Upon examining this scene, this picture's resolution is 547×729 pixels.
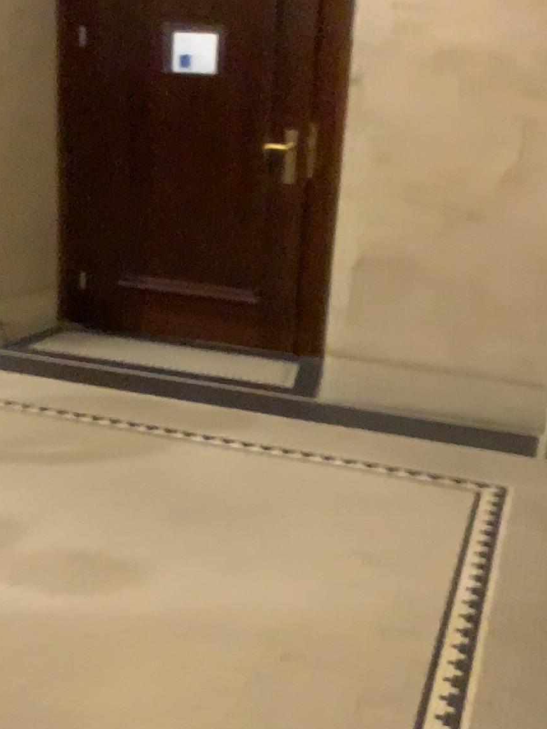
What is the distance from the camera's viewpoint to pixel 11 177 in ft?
16.2

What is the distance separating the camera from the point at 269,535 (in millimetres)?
3251

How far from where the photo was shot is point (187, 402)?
4358mm

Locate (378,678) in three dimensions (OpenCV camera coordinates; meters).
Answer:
(0.26, 0.77, 2.53)

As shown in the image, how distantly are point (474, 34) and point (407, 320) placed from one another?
44.6 inches

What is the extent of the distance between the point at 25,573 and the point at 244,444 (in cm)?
124

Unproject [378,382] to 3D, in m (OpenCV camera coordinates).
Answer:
(0.45, 0.08, 4.42)

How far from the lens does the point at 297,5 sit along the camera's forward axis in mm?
4643

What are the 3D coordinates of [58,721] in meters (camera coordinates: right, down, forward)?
(-0.48, 0.80, 2.27)

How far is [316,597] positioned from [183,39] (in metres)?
2.98

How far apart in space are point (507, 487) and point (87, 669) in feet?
6.03

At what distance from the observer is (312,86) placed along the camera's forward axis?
4.71 m

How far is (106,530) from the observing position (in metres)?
3.20

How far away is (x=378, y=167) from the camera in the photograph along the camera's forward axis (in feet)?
13.7

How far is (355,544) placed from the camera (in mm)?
3223

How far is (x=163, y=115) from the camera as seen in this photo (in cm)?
500
